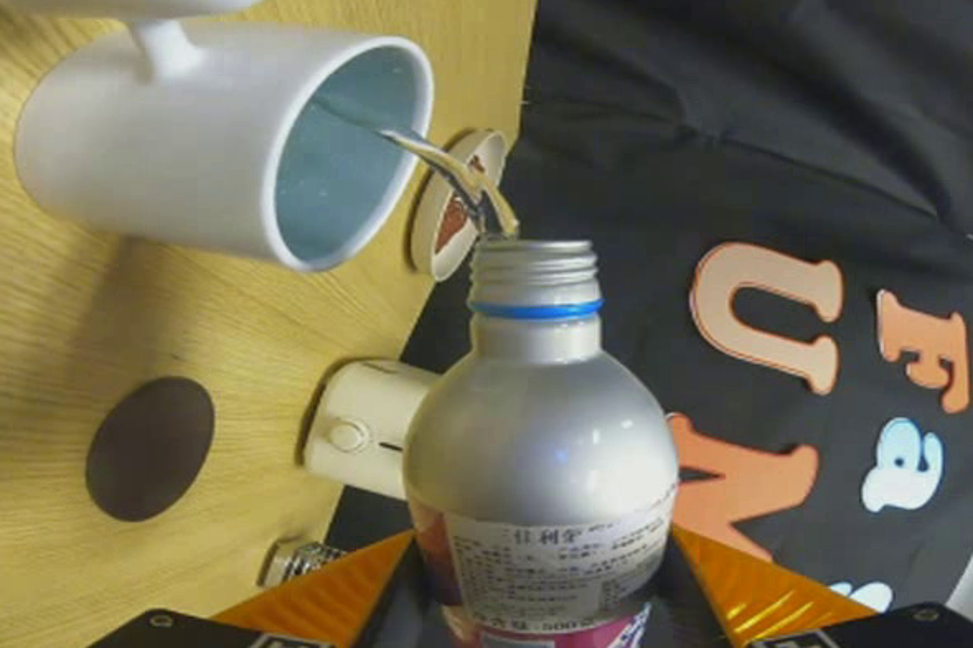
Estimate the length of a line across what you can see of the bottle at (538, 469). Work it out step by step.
Real size ~ 6.0 cm
Edges: (407, 445), (673, 494)
Apparent size = sqrt((673 - 407)**2 + (494 - 445)**2) = 270 px
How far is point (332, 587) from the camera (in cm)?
10.6
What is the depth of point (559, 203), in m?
0.901
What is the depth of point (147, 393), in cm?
21.2
